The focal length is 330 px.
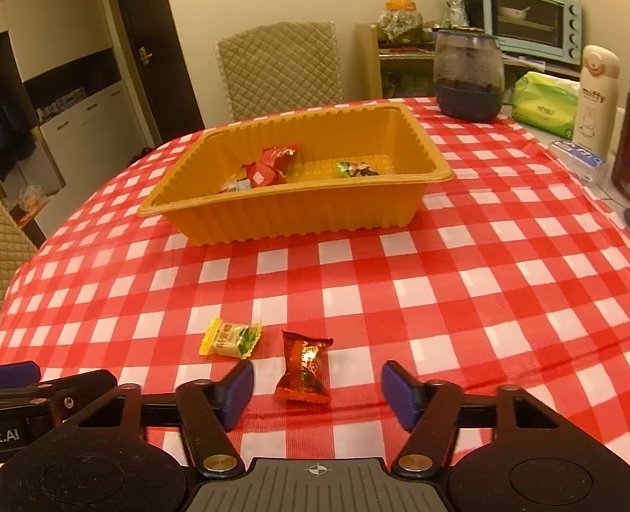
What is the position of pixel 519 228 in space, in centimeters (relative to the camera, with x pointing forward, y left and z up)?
(27.4, -19.4, 3.0)

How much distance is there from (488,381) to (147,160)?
2.180 ft

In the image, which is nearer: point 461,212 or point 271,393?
point 271,393

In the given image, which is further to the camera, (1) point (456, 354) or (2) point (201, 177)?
(2) point (201, 177)

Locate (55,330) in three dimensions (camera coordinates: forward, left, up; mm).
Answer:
(269, 278, -72)

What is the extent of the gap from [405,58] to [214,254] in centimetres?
92.7

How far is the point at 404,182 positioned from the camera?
23.7cm

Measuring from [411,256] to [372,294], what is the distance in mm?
52

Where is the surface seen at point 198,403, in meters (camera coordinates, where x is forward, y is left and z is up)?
(0.078, 0.031, -0.038)

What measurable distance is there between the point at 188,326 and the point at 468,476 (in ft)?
0.787

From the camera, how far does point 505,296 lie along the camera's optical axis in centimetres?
22.1

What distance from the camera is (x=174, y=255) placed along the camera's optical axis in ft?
1.052

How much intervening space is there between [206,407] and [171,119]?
3.423 meters

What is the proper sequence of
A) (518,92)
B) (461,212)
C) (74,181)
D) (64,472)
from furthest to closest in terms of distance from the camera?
(74,181)
(518,92)
(461,212)
(64,472)

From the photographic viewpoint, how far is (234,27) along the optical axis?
1.117 meters

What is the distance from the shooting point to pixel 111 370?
223mm

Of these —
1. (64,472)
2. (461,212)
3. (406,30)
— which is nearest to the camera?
(64,472)

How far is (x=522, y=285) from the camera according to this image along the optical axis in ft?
0.735

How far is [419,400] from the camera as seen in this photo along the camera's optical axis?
9.0 centimetres

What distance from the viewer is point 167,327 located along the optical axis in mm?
250

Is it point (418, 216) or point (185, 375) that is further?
point (418, 216)

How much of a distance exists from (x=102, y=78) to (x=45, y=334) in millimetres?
3021

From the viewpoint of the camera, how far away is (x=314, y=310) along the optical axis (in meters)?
0.240
